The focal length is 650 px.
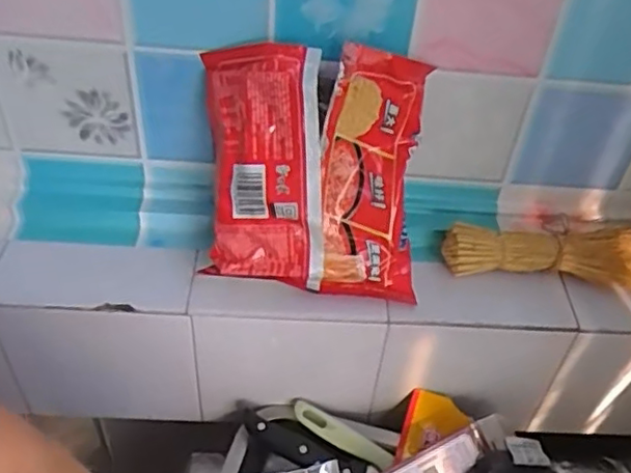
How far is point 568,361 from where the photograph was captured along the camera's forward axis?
1.722 feet

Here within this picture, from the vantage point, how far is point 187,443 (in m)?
0.606

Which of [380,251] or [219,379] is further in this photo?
[219,379]

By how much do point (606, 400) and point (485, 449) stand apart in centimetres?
13.1

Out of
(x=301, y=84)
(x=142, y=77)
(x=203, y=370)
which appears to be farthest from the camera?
(x=203, y=370)

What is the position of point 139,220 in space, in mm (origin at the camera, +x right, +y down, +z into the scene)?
(-143, -13, 542)

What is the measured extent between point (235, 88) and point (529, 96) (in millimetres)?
222

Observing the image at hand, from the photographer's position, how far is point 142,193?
550 millimetres

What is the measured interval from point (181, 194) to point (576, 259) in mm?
328

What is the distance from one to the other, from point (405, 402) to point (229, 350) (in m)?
0.162

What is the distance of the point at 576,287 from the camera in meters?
0.521

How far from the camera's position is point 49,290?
49.6cm

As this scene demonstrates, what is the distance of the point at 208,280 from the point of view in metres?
0.493

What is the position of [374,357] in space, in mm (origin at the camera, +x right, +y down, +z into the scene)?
(48, 98, 528)

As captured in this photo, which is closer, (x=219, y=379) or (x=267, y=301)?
(x=267, y=301)

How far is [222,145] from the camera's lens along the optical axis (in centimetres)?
47.9

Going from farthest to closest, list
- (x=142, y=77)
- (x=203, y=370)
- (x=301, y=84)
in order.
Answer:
(x=203, y=370) > (x=142, y=77) > (x=301, y=84)

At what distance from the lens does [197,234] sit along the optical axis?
1.769ft

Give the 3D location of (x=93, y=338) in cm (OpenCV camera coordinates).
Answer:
(-17.0, 7.9, 51.3)

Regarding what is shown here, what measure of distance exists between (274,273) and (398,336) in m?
0.110

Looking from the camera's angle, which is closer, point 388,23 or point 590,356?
point 388,23

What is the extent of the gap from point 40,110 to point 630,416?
0.567 metres

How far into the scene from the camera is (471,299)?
515 millimetres
